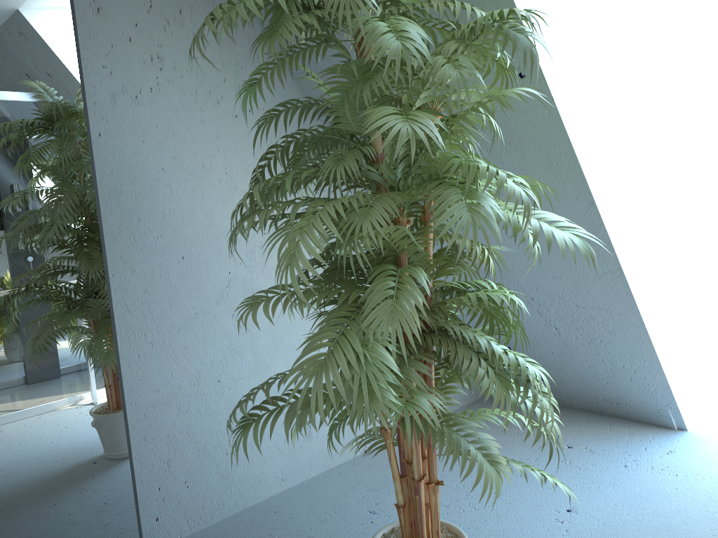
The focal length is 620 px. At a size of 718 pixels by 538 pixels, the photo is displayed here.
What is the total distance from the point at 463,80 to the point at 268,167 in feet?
2.13

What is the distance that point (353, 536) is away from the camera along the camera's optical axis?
231 centimetres

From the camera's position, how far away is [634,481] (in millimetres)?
2557

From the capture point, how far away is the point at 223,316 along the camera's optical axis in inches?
98.7

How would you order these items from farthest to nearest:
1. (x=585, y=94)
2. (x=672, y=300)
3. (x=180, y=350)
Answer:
(x=672, y=300), (x=180, y=350), (x=585, y=94)

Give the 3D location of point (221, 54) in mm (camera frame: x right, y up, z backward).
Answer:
(-548, 854, -2472)

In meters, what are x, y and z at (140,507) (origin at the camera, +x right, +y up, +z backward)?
(-0.80, -0.88, -2.29)

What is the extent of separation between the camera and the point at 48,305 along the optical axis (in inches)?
81.3

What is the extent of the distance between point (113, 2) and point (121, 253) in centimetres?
88

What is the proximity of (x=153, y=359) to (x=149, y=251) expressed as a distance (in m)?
0.40

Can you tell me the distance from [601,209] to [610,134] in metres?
0.29

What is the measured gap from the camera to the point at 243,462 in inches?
102

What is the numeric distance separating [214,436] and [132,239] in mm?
852

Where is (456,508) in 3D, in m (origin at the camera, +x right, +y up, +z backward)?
(0.39, -0.95, -2.46)

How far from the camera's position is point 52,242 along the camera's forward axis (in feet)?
6.80

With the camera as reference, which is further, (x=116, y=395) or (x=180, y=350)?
(x=180, y=350)

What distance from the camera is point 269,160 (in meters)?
1.66

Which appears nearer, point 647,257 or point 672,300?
point 647,257

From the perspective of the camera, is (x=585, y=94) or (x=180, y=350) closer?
(x=585, y=94)

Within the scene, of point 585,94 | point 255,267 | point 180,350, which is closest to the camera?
point 585,94

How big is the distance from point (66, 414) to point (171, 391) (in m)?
0.37

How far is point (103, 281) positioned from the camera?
219 centimetres

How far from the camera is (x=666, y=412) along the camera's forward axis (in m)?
2.99
